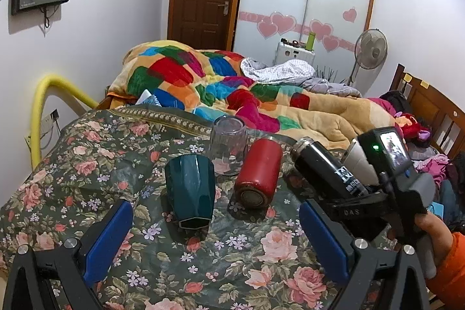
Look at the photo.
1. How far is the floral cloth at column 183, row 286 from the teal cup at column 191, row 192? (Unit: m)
0.121
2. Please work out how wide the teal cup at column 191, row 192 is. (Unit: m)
0.065
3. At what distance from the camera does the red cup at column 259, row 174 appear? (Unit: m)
0.272
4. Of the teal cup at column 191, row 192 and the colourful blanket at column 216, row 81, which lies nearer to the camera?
teal cup
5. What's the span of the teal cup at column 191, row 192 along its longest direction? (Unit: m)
0.103
